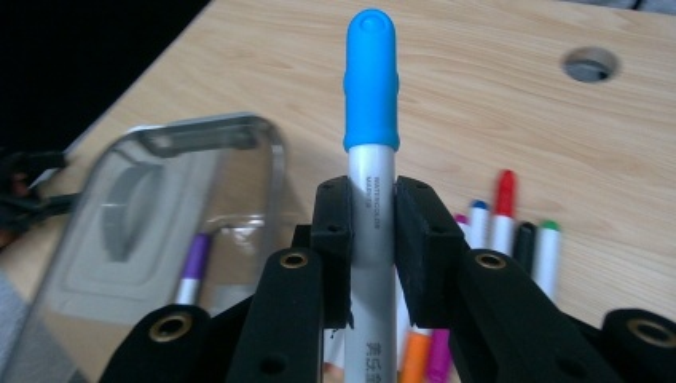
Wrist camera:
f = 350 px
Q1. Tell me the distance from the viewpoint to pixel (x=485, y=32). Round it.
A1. 16 in.

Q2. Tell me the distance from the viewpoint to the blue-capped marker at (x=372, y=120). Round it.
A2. 4 in.

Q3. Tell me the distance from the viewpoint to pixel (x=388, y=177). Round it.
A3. 4 in.

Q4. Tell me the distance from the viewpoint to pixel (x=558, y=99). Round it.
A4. 13 in.

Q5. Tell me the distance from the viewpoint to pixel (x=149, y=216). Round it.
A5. 15 in.

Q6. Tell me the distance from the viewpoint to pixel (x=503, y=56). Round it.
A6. 15 in.

